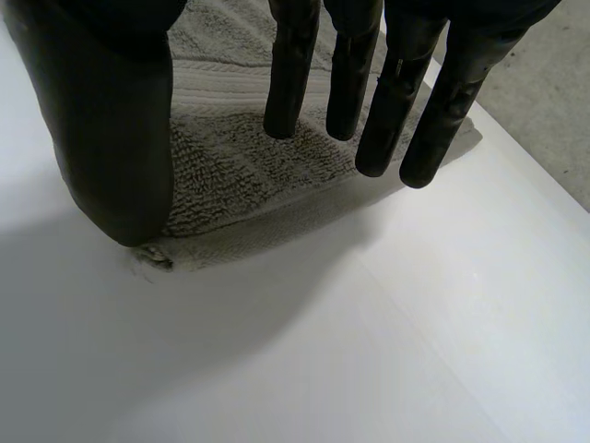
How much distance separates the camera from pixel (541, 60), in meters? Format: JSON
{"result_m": 0.529}
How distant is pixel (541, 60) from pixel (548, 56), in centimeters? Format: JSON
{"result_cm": 0.9}
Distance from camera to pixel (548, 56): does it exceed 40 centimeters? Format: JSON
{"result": true}
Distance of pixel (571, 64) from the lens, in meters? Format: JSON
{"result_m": 0.511}
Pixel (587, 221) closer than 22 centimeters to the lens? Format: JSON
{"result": false}
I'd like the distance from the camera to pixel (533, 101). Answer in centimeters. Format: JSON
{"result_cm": 54.8}
